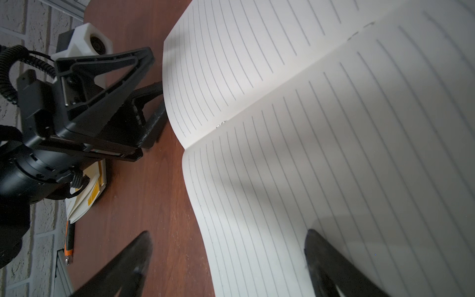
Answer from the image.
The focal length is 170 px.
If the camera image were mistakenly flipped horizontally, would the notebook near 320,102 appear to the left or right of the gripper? left
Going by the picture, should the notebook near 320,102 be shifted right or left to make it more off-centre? right
